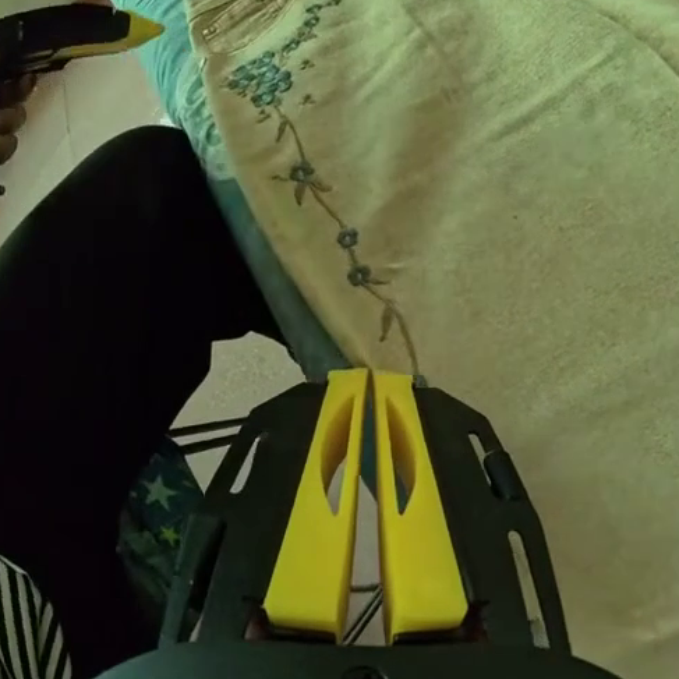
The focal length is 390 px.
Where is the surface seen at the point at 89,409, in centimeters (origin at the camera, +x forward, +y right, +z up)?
(23.0, -16.8, -4.2)

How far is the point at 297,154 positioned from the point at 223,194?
0.065 meters

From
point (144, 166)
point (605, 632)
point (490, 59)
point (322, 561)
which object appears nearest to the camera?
point (322, 561)

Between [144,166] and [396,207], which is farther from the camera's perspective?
[144,166]

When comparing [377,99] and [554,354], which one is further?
[377,99]

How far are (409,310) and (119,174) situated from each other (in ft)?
0.802

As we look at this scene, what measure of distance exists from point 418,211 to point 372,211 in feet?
0.084

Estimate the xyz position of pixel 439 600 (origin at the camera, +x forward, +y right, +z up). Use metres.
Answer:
(0.056, 0.017, -0.044)

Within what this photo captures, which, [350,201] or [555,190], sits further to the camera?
[350,201]

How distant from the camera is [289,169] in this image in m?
0.234

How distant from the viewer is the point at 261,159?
9.43 inches

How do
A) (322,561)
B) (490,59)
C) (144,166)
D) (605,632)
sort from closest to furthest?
(322,561) < (605,632) < (490,59) < (144,166)

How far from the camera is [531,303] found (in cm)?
17.7

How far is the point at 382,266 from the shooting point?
20.8 centimetres

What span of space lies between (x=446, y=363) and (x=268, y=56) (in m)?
0.257

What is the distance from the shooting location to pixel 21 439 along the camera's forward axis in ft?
0.618

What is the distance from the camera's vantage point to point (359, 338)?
0.205 metres

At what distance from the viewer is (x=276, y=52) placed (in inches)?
9.91

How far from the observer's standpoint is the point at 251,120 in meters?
0.248

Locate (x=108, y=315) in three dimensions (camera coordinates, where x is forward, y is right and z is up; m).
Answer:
(0.245, -0.159, 0.020)

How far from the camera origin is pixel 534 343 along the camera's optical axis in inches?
6.89

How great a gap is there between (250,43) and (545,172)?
0.246 metres

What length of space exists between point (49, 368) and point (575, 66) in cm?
36.0
